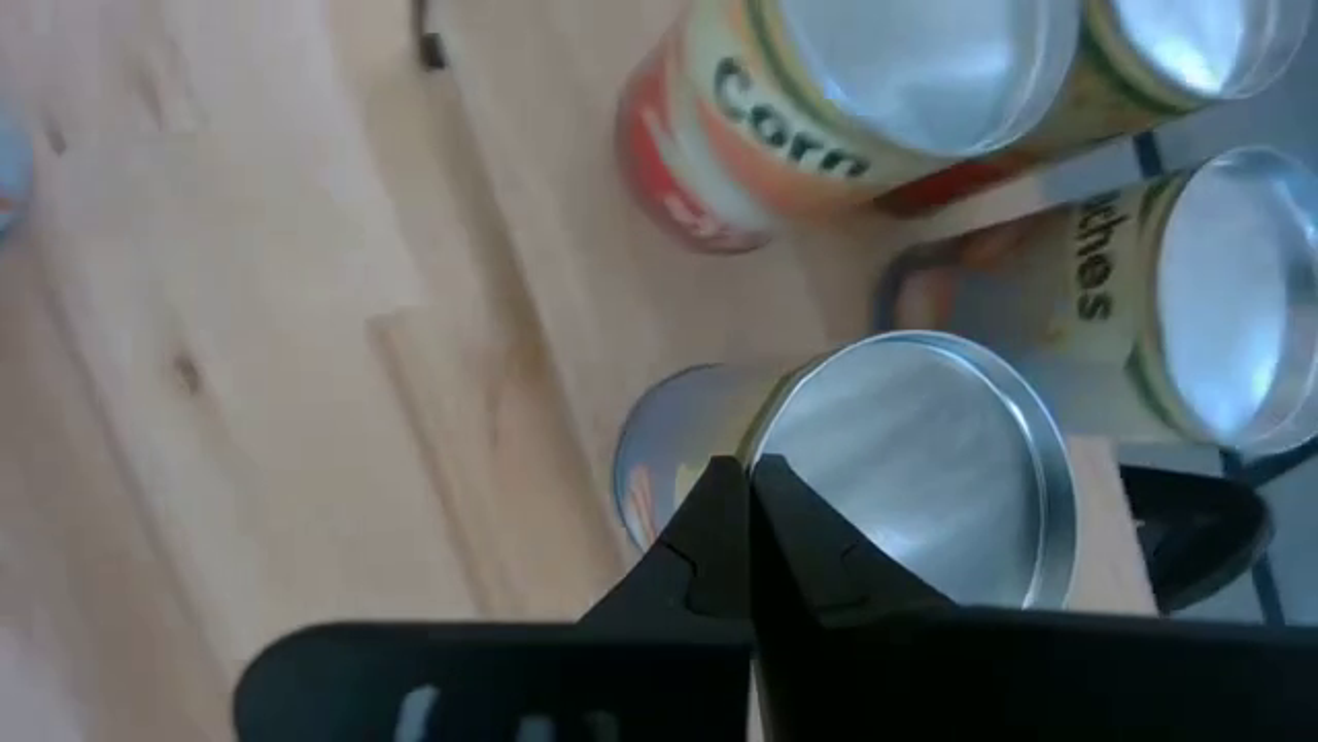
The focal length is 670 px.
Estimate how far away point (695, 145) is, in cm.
15.2
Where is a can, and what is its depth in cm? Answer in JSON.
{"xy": [903, 421], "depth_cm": 12.5}
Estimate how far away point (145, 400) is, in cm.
19.1
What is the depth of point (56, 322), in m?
0.185
